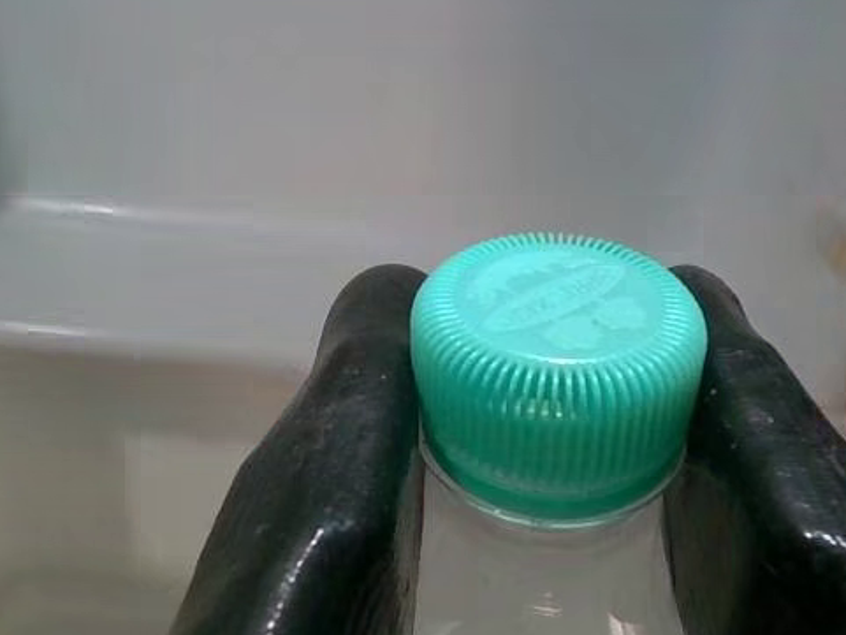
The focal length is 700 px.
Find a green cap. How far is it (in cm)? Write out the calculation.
Pixel: (558, 345)
Edge pixels: (417, 378), (699, 378)
Apparent size = 699 - 417 = 282 px
True size ≈ 2.8 cm
Depth = focal length × true size / apparent size = 700 × 2.8 / 282 = 7.0 cm
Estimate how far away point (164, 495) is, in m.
0.335
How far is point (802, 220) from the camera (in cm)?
19.3
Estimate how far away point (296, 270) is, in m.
0.222
